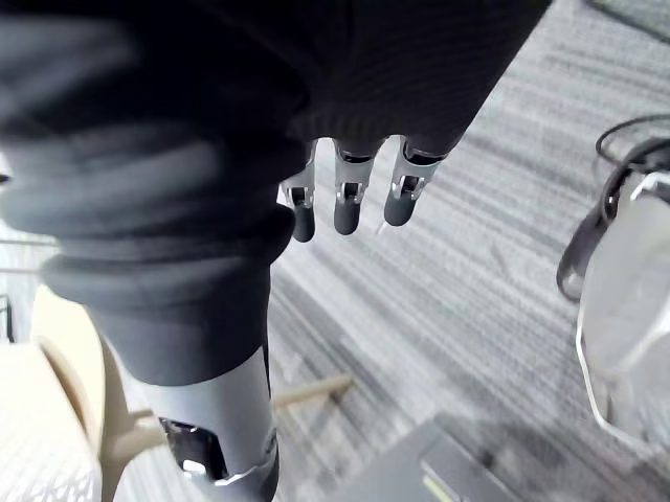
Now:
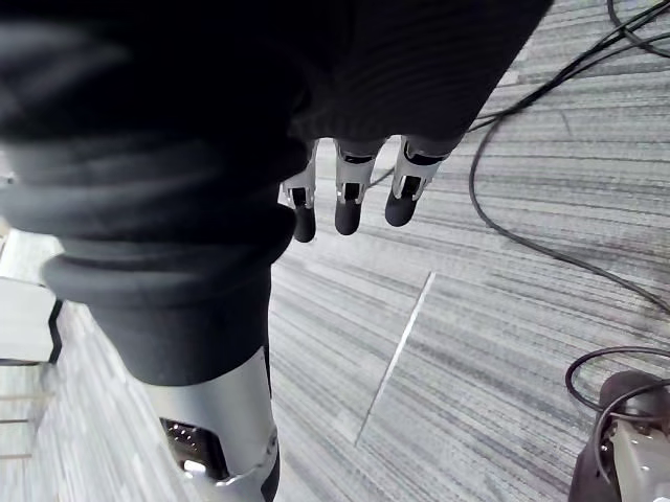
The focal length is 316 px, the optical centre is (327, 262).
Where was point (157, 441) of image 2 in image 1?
hidden
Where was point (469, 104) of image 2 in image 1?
on the gripper
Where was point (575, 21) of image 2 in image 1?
out of view
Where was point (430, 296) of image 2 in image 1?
hidden
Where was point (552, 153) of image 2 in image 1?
out of view
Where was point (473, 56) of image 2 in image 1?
on the gripper
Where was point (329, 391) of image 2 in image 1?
hidden
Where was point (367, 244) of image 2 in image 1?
hidden
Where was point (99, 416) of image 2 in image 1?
hidden
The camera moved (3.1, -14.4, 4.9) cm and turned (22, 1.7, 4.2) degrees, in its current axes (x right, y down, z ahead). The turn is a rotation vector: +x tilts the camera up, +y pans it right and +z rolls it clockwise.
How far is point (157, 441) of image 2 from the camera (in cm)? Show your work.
Match in image 1: hidden, so can't triangulate
Depth by eye ≈ 96.2 cm
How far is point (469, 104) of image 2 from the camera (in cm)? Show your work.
Match in image 1: it moves with the camera, so can't triangulate
Depth by eye ≈ 8.4 cm
